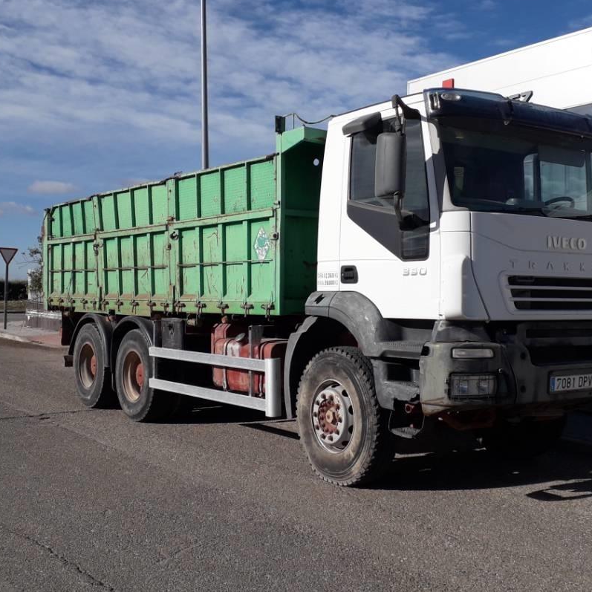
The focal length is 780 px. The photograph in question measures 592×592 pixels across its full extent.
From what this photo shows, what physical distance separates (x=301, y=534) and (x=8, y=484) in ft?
8.44

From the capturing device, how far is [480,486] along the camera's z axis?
6.16 meters

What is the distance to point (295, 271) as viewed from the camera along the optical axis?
731 centimetres

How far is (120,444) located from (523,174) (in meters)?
4.61

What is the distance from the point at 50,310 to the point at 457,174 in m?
8.69

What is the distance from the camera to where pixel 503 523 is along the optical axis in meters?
5.16

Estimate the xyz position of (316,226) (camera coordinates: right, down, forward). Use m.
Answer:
(0.19, -0.65, 7.39)

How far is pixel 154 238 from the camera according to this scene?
9.38m

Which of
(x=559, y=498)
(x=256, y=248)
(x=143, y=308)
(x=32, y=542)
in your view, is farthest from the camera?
(x=143, y=308)

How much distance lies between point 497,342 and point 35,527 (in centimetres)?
324

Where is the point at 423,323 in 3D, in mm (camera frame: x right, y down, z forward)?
(922, 199, 5670)

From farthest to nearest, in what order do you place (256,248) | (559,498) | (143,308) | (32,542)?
(143,308) → (256,248) → (559,498) → (32,542)

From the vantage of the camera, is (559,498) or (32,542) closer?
(32,542)

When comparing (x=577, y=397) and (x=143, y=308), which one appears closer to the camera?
(x=577, y=397)

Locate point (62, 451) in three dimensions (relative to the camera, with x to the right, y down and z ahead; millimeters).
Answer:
(-2161, 1438, 7412)

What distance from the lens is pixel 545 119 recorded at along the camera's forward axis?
592 cm

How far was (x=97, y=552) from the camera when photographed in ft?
15.2

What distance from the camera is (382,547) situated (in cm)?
469

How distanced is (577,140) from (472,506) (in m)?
2.97

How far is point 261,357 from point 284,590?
12.0 feet

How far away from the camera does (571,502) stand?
18.7 feet

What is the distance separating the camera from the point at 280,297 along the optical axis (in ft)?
23.7
